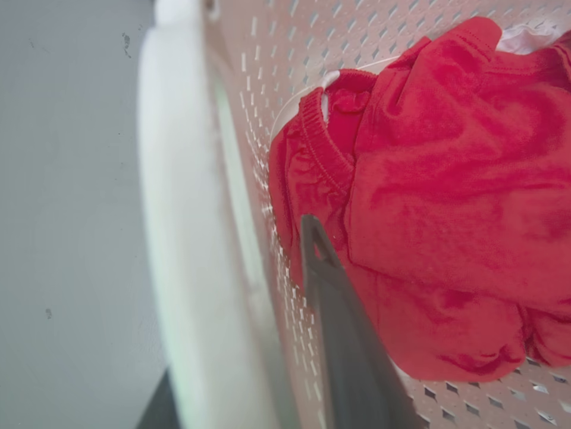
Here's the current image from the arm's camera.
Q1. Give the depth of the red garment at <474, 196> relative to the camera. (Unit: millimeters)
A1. About 177 millimeters.

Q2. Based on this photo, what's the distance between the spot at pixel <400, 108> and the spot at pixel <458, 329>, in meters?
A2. About 0.151 meters.

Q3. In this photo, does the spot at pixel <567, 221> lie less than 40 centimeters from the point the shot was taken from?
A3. Yes.

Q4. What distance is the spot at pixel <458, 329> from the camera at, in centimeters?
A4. About 18.5 centimeters.

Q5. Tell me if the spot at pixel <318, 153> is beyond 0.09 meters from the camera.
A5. Yes.

